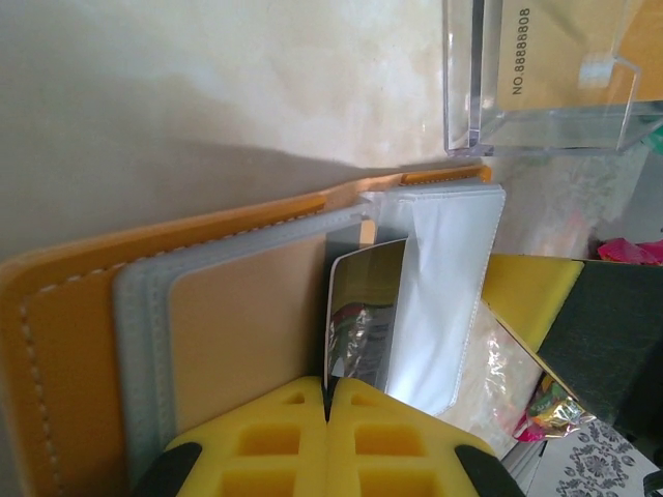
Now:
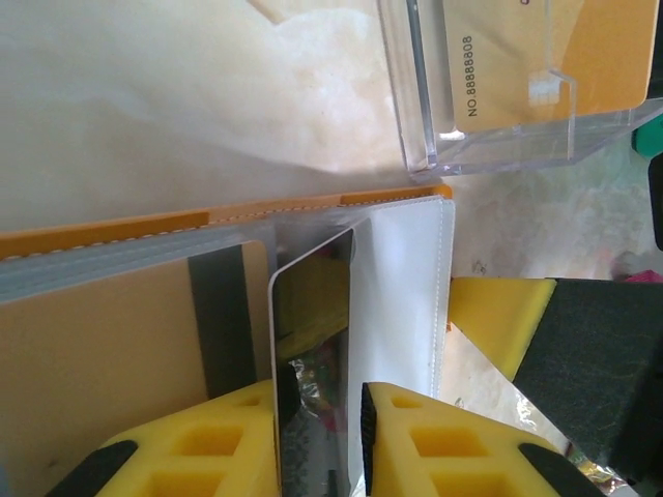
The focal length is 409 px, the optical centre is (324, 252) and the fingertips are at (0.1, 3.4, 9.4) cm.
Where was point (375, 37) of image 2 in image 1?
[435, 4]
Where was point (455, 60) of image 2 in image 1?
[508, 33]
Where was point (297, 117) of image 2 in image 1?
[359, 93]
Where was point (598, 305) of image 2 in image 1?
[619, 286]
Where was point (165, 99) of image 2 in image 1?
[239, 74]
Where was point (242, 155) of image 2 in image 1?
[307, 136]
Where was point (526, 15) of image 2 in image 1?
out of view
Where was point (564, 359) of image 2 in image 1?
[584, 333]
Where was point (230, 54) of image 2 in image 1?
[305, 22]
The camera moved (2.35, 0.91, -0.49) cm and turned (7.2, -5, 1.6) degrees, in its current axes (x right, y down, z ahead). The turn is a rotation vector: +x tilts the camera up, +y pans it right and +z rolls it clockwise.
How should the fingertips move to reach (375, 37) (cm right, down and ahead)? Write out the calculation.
Same point in image 1: (435, 4)
Lens distortion: small
Corrected for the turn = (435, 4) rotated by (-7.2, 5, -1.6) degrees = (460, 61)
Parallax in x = 460 - 375 = 85 px
Pixels from centre = 460 - 324 = 136 px
Depth = (focal length * move right - pixels from centre * move ahead) / parallax = (409 * 2.35 - 136 * (-0.49)) / 85 = (961.15 - (-66.64)) / 85 = 1027.79 / 85 = 12.1 cm
Right of the camera = (x - centre x) * depth / focal length = (375 - 324) * 12.1 / 409 = 1.5 cm
Down from the camera = (y - centre y) * depth / focal length = (37 - 252) * 12.1 / 409 = -6.4 cm
Offset = (right, down, depth) - fingertips = (1.5, -6.4, 12.1) - (0.1, 3.4, 9.4) = (1.4, -9.8, 2.7) cm
Would closing now pinch that exact spot? no
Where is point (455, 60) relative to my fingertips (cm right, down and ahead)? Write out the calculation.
Same point in image 1: (508, 33)
Lens distortion: small
Corrected for the turn = (508, 33) rotated by (-7.2, 5, -1.6) degrees = (535, 82)
Parallax in x = 535 - 455 = 80 px
Pixels from centre = 535 - 324 = 211 px
Depth = (focal length * move right - pixels from centre * move ahead) / parallax = (409 * 2.35 - 211 * (-0.49)) / 80 = (961.15 - (-103.39)) / 80 = 1064.54 / 80 = 13.3 cm
Right of the camera = (x - centre x) * depth / focal length = (455 - 324) * 13.3 / 409 = 4.3 cm
Down from the camera = (y - centre y) * depth / focal length = (60 - 252) * 13.3 / 409 = -6.2 cm
Offset = (right, down, depth) - fingertips = (4.3, -6.2, 13.3) - (0.1, 3.4, 9.4) = (4.2, -9.6, 3.9) cm
Would closing now pinch that exact spot? no
